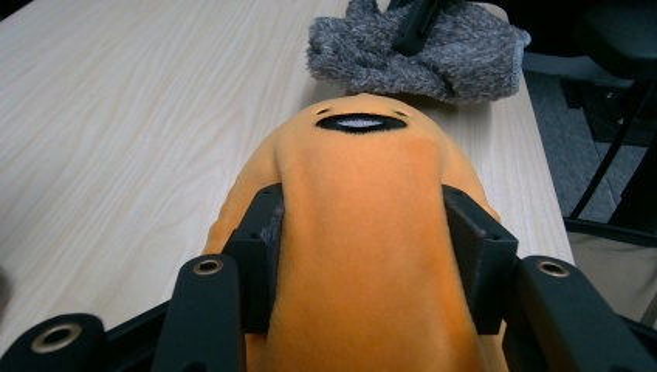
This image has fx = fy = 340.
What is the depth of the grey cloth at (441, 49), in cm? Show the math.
Actual span ≈ 14.3 cm
Edge pixels: (310, 36), (521, 58)
Span in the image = √((521 - 310)² + (58 - 36)²) = 212 px
Depth = focal length · actual span / span in the image = 340 · 14.3 / 212 = 22.9 cm
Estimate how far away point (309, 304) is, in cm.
7.9
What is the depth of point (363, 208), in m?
0.087
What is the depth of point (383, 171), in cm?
9.4
